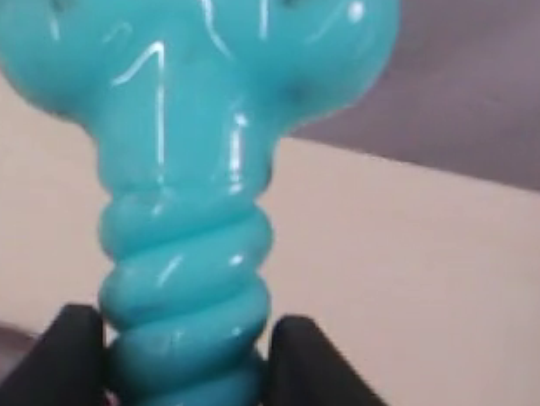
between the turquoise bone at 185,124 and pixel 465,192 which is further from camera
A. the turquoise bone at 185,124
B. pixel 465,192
B.
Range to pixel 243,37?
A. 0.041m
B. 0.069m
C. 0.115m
C.
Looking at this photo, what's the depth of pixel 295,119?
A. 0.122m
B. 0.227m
A.
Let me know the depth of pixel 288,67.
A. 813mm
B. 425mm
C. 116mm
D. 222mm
C.
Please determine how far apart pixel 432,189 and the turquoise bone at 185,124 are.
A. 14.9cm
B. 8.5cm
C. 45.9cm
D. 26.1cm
C.
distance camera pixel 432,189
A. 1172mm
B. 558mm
B.
